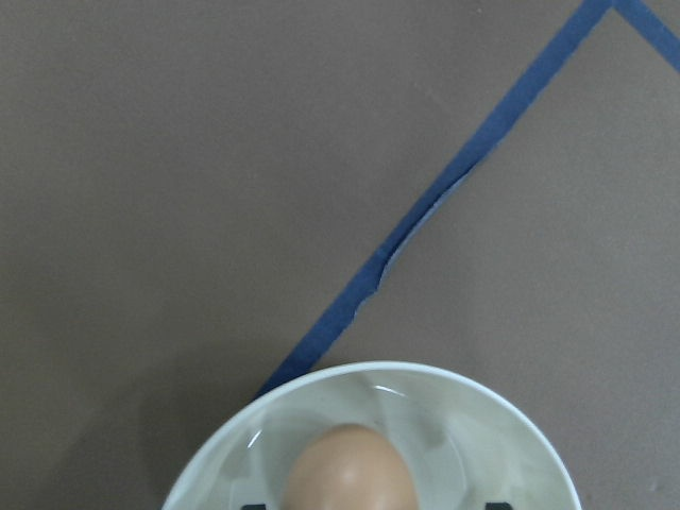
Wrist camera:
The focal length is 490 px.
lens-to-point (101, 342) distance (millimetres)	165
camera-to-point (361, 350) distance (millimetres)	177
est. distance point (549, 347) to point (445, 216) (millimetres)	64
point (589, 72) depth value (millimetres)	189
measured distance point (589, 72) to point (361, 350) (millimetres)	136
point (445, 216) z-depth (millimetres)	181
